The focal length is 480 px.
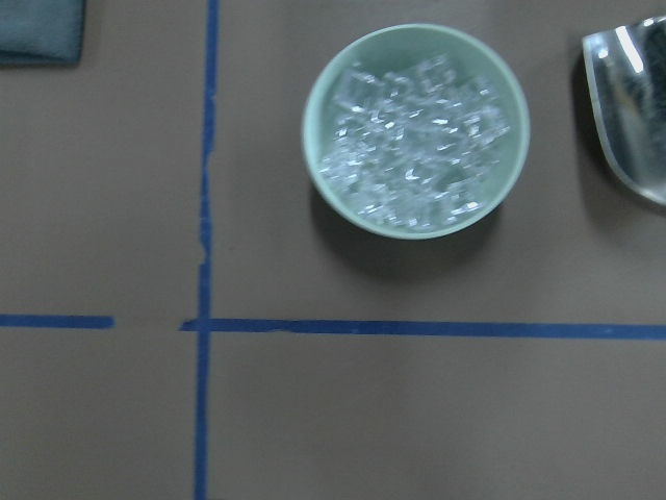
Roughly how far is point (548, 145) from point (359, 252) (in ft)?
0.50

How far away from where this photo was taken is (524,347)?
330 millimetres

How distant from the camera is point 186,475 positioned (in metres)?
0.35

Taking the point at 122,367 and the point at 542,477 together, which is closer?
the point at 542,477

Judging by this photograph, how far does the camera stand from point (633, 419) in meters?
0.32

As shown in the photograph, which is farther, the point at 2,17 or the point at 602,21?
the point at 2,17

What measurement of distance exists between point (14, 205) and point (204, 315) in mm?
185

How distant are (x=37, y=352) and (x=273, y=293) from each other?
0.19 meters

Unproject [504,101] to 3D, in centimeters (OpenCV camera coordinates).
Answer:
(11.0, -9.5, 31.1)

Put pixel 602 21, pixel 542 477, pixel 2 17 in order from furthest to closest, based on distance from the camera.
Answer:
pixel 2 17 > pixel 602 21 > pixel 542 477

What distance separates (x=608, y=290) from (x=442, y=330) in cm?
11.4

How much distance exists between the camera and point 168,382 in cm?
35.8

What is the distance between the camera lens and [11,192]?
15.34 inches

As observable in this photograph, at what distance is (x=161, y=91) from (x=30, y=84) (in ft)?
0.38

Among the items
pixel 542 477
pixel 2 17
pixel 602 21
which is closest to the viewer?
pixel 542 477

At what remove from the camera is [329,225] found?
1.164ft

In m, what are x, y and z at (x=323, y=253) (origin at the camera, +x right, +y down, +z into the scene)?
(-0.008, 0.004, 0.353)

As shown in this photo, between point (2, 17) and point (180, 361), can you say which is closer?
point (180, 361)

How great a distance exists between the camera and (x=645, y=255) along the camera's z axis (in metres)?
0.33

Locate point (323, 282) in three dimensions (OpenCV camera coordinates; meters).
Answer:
(-0.008, 0.025, 0.351)

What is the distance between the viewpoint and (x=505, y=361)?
0.33m

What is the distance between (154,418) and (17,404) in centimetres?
11.4

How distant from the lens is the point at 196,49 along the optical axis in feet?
1.25
